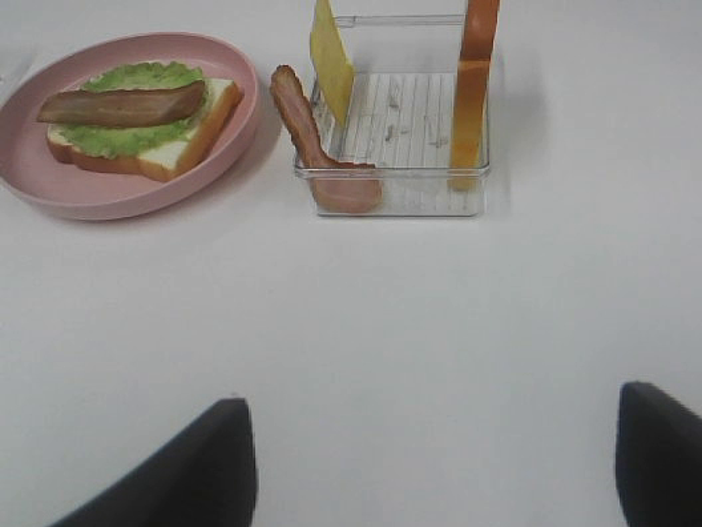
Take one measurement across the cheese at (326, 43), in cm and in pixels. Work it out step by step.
True size ~ 8.7 cm
Edge pixels: (316, 3), (346, 115)
Size in the image = sqrt((346 - 316)**2 + (115 - 3)**2) = 116 px
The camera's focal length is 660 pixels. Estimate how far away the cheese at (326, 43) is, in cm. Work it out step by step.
Distance from the camera = focal length * true size / size in the image = 660 * 8.7 / 116 = 49.5 cm
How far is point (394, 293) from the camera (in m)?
0.428
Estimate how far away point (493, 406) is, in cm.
37.4
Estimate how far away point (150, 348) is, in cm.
40.8
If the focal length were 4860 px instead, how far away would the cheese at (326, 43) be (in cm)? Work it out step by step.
Distance from the camera = focal length * true size / size in the image = 4860 * 8.7 / 116 = 364.5 cm
